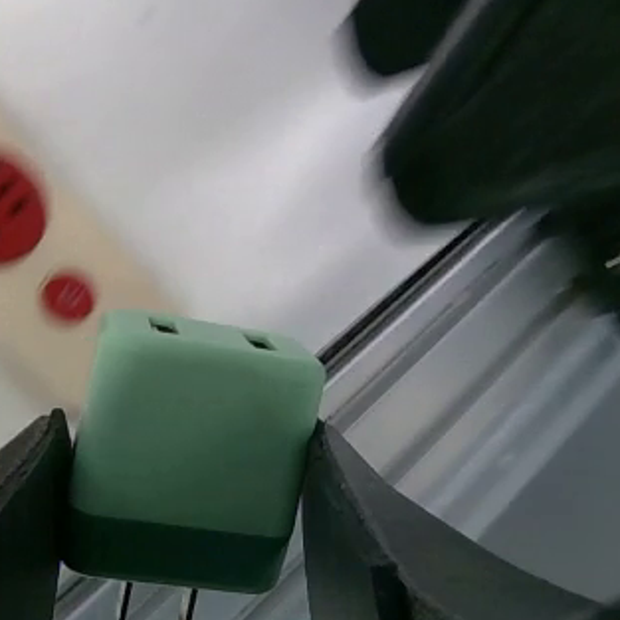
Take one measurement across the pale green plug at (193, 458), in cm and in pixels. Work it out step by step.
True size ≈ 3.9 cm
Endpoints: (78, 434), (301, 481)
Apparent size = sqrt((301 - 78)^2 + (481 - 434)^2) = 228 px
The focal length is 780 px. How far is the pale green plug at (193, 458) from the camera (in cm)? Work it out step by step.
Depth = focal length * true size / apparent size = 780 * 3.9 / 228 = 13.3 cm
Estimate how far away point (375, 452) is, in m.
0.29
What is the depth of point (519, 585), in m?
0.07
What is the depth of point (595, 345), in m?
0.34
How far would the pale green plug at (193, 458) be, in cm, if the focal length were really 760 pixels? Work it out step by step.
Depth = focal length * true size / apparent size = 760 * 3.9 / 228 = 13.0 cm
